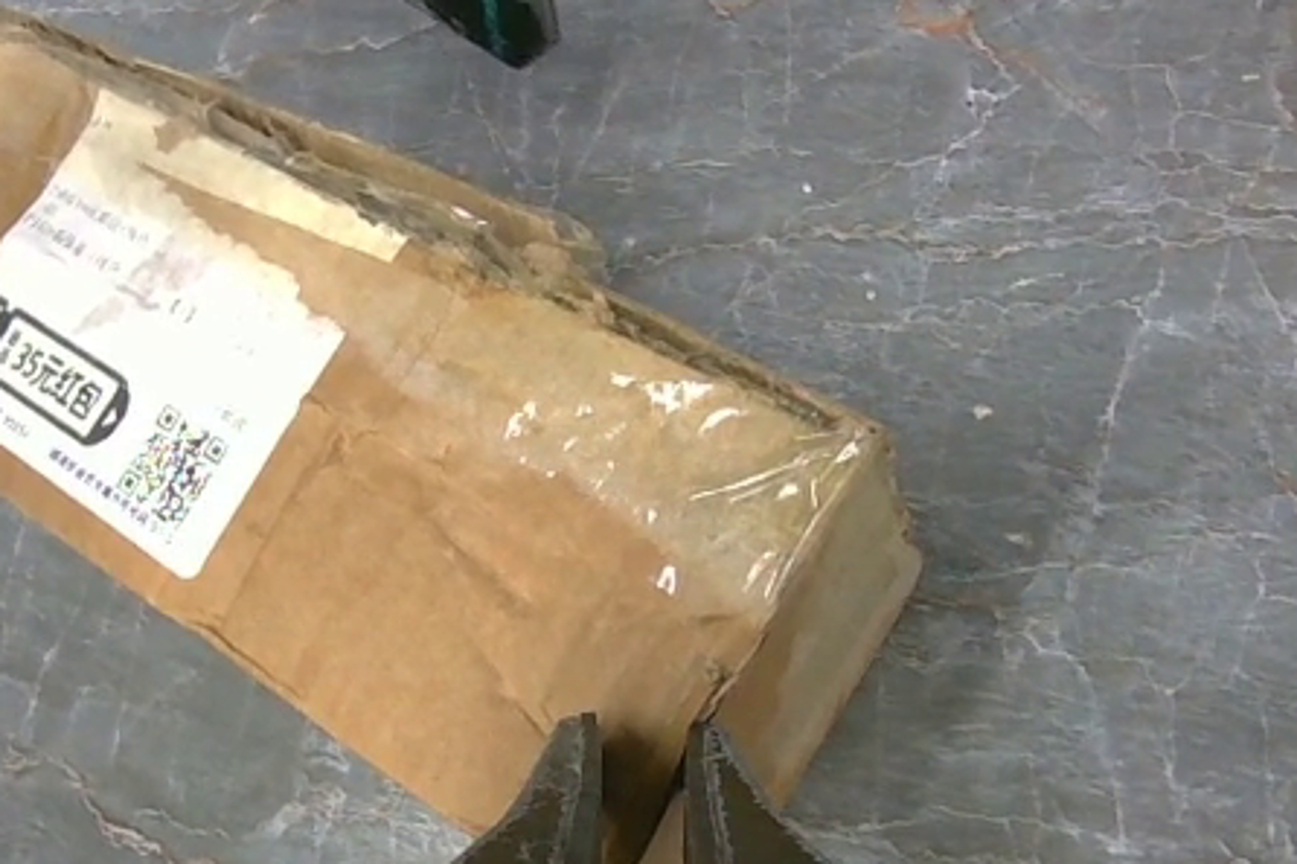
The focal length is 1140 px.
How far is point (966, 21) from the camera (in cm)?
23.7
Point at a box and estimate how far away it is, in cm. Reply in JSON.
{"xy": [332, 394], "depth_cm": 16.8}
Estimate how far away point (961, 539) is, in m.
0.213
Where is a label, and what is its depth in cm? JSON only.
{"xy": [126, 344], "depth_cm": 18.2}
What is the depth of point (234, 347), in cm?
17.5
